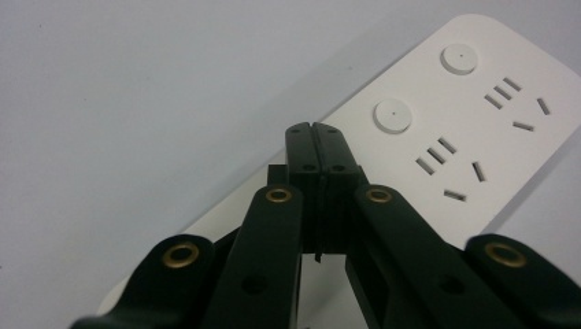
| the round button seen at column 458, row 58 grasp width | 1.5 centimetres |
| the power strip seen at column 454, row 126 camera depth | 11.6 centimetres |
| measured depth of the round button seen at column 458, row 58 | 12.5 centimetres |
